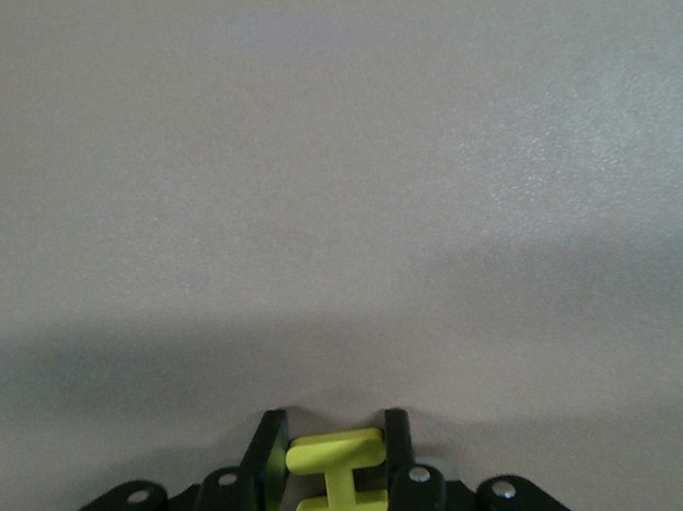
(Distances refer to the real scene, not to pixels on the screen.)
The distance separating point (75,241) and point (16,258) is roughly two centimetres.
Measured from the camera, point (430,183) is sixteen centimetres away.
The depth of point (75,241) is seventeen centimetres.
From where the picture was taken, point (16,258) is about seventeen centimetres away.
